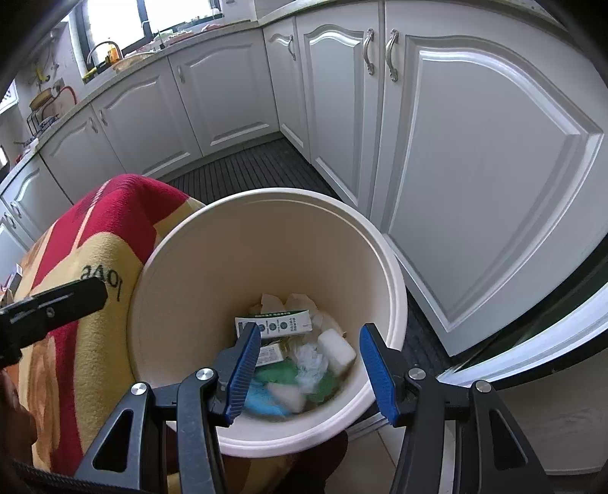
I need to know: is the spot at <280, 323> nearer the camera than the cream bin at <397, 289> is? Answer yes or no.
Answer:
no
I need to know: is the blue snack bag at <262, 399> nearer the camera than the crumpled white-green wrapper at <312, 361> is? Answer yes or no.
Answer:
yes
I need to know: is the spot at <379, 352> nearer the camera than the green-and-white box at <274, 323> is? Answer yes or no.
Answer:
yes
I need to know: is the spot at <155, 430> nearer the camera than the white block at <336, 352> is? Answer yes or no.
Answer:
yes
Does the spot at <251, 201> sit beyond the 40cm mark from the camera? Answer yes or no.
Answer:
no
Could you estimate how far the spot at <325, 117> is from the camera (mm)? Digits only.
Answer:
630
